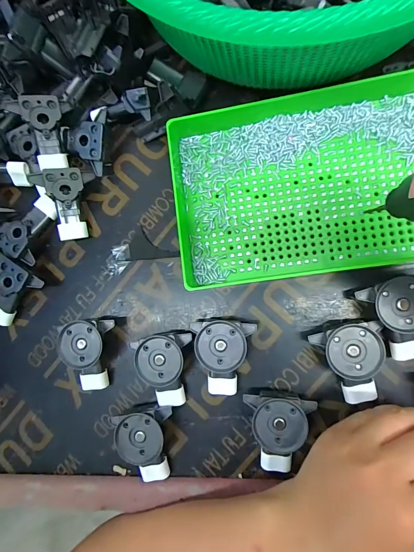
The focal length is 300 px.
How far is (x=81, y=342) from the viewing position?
272mm

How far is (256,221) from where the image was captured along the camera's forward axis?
0.27 metres

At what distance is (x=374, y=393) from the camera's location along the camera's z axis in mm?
246

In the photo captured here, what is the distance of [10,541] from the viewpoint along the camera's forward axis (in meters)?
1.11

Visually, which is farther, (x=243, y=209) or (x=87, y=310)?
(x=87, y=310)

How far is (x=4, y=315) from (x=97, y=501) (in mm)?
197

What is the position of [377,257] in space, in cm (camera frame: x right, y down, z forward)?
(14.3, -1.5, 25.2)

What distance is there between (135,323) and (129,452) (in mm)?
110

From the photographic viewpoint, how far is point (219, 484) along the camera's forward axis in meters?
0.27

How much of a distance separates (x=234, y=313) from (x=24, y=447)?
25.0 cm

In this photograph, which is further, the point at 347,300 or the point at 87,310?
the point at 87,310

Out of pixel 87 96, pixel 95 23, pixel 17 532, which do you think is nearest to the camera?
pixel 95 23

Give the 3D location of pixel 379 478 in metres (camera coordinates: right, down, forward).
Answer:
(0.095, 0.112, 0.167)

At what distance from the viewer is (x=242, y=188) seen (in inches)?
10.70

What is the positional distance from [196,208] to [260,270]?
0.08 meters

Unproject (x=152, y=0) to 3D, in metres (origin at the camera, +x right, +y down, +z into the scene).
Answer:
(-0.033, -0.164, 0.179)

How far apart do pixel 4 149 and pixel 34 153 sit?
3.2 cm

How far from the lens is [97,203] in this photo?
304 millimetres

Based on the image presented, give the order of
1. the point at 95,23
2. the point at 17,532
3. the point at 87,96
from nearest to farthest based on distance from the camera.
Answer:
the point at 95,23
the point at 87,96
the point at 17,532

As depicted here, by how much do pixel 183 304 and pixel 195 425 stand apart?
0.11m

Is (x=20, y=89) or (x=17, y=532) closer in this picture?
(x=20, y=89)

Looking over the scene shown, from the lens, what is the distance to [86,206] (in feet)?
1.01

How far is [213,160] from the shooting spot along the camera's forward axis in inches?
10.86
